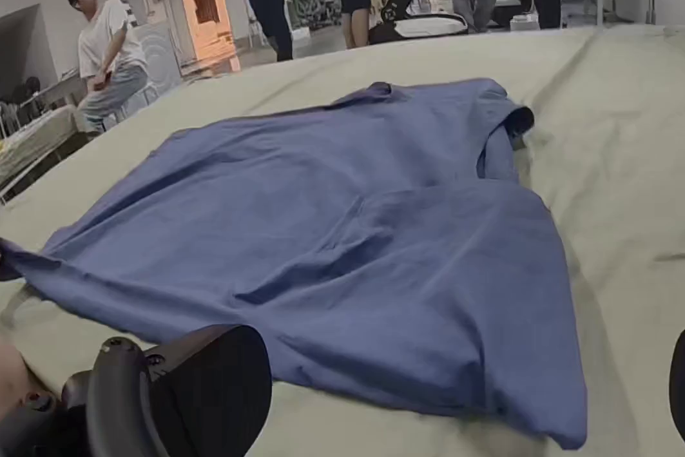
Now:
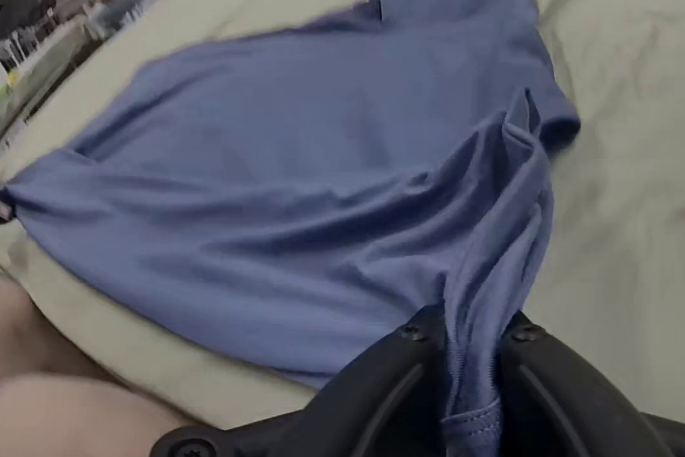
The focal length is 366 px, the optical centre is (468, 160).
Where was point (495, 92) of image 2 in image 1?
[490, 182]
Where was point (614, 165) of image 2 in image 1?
[595, 232]
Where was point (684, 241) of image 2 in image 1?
[664, 279]
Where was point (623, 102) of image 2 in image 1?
[596, 184]
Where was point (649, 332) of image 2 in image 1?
[648, 350]
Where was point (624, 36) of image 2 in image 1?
[590, 134]
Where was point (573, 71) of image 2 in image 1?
[550, 165]
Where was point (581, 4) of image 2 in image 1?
[551, 112]
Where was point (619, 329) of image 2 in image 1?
[623, 351]
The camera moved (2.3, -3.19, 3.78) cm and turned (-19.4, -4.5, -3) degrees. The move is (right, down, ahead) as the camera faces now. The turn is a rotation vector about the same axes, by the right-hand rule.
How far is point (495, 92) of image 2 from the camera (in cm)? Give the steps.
In image 1: (490, 182)
Lens distortion: small
Corrected for the turn = (490, 182) rotated by (19.4, 4.5, 3) degrees = (523, 57)
Shift in y = 57 − 92 = -35 px
Pixels from centre = 57 − 160 = -103 px
Depth = (focal length × move down − pixels from centre × move ahead) / shift = (366 × (-3.19) − (-103) × 3.78) / (-35) = (-1167.54 − (-389.34)) / (-35) = -778.2 / (-35) = 22.2 cm
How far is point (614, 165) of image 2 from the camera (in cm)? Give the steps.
In image 1: (595, 232)
Lens distortion: too large to triangulate
Depth ≈ 21.7 cm
